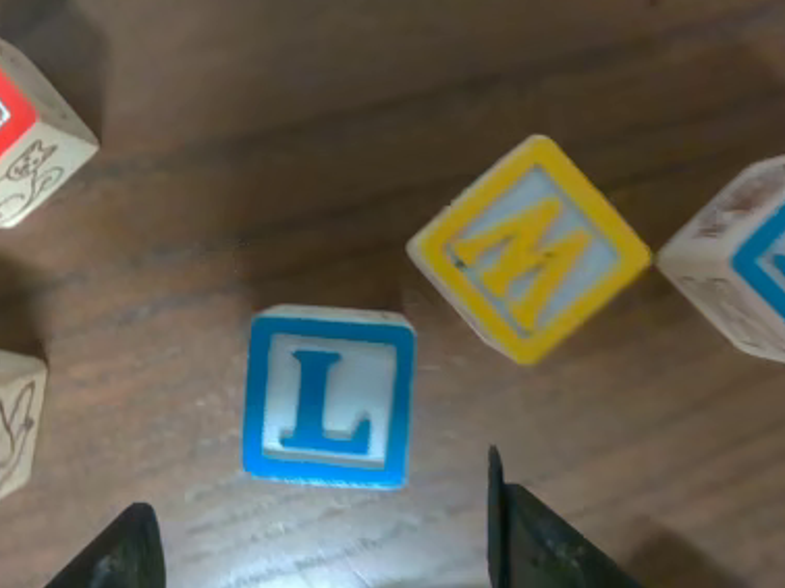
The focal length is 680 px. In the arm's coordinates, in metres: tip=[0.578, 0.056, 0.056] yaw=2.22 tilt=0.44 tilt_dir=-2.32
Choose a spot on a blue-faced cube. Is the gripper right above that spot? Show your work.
Blue-faced cube: pixel (329, 354)
Going straight down, the gripper lands at: (323, 504)
Gap right in the picture ≈ 0.002 m
Gap up in the picture ≈ 0.027 m
Picture right, in the arm's axes = (cos(yaw), sin(yaw)) = (cos(2.22), sin(2.22)) = (-0.605, 0.797)
Picture up, in the arm's axes = (-sin(yaw), cos(yaw)) = (-0.797, -0.605)
Move = gap right · picture right + gap up · picture up = 0.002 · (-0.605, 0.797) + 0.027 · (-0.797, -0.605) = (-0.023, -0.015) m
Goal = tip + move = (0.578, 0.056) + (-0.023, -0.015) = (0.555, 0.041) m
Distance to move = √((-0.023)² + (-0.015)²) = 0.027 m
Lined up (within 0.02 m)? 0.027 ≥ 0.02, so no
